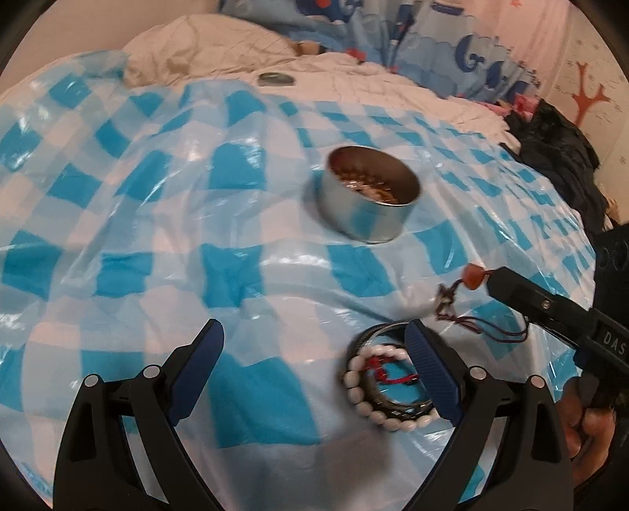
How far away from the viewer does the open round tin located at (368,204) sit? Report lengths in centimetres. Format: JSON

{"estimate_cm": 19.0}

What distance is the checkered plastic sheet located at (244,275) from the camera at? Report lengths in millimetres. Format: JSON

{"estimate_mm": 174}

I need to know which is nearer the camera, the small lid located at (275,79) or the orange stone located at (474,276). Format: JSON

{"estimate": "orange stone"}

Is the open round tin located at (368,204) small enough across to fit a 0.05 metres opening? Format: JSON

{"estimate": false}

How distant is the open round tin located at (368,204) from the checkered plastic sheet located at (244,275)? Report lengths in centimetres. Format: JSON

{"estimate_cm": 11.1}

